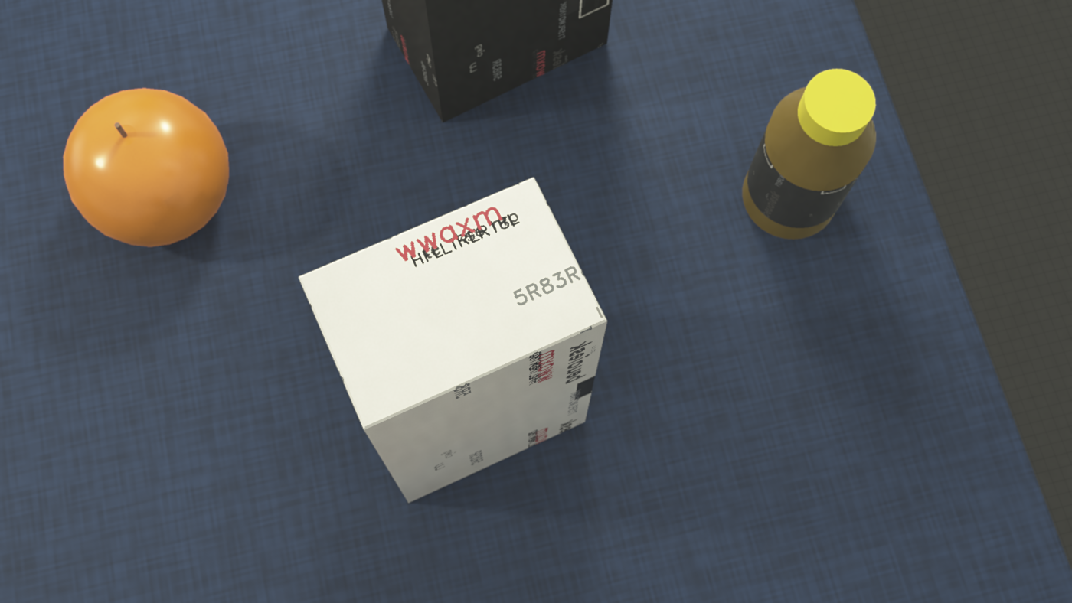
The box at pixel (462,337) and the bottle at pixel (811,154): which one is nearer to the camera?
the box
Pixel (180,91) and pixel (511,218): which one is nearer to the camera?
pixel (511,218)
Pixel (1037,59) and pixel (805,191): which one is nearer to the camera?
pixel (805,191)
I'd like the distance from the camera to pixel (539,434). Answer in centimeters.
53.1 cm
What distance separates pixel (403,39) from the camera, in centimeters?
58.9 cm
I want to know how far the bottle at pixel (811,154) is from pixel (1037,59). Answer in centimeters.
114.2 cm
